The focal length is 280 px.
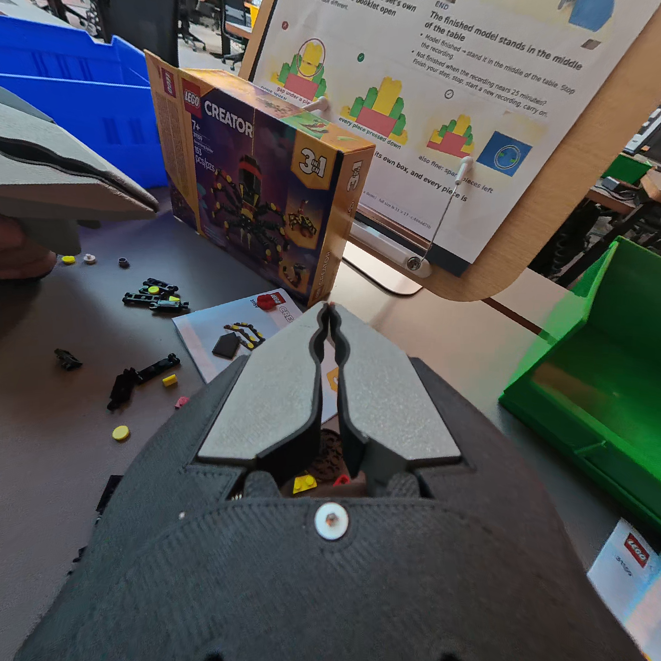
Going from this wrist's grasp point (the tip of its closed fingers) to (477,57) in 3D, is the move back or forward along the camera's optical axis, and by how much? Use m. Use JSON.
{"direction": "forward", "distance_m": 0.063}

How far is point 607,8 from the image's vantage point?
0.187 meters

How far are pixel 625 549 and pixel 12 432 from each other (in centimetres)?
39.6

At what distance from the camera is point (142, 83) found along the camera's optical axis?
1.226 feet

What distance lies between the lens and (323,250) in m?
0.230

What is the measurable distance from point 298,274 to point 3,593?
24.0 centimetres

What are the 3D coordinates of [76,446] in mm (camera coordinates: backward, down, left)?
(-159, 66, 145)

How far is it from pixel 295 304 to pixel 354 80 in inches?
8.25

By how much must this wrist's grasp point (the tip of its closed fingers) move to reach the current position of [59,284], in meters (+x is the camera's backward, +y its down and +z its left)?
(-0.072, -0.023, 0.219)

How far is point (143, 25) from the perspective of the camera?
3.444 ft

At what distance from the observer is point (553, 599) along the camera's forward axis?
4.1cm

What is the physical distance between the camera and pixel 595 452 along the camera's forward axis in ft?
0.651

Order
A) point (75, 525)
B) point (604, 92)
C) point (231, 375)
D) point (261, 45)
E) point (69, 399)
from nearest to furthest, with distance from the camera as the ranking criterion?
point (231, 375) < point (75, 525) < point (69, 399) < point (604, 92) < point (261, 45)

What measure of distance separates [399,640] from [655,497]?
263 mm

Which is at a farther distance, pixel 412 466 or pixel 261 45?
pixel 261 45

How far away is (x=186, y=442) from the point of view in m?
0.067

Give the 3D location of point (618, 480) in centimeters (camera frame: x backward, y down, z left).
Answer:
(-19.7, 10.6, -20.4)

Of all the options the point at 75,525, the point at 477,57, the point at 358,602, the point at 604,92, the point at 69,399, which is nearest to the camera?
the point at 358,602

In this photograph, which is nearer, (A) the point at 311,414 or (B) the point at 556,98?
(A) the point at 311,414

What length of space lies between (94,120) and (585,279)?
21.82 inches

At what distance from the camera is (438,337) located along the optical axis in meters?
0.297

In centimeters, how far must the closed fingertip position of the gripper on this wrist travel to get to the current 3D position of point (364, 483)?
11.9

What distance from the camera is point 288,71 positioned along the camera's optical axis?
0.892ft

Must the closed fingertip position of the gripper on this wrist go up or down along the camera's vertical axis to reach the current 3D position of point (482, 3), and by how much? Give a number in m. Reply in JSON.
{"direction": "up", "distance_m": 0.233}

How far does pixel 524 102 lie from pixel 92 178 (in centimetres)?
29.4

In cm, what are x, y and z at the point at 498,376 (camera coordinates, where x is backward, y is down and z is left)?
(-28.0, 4.6, -17.0)

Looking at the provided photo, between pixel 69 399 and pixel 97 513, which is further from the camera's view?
pixel 69 399
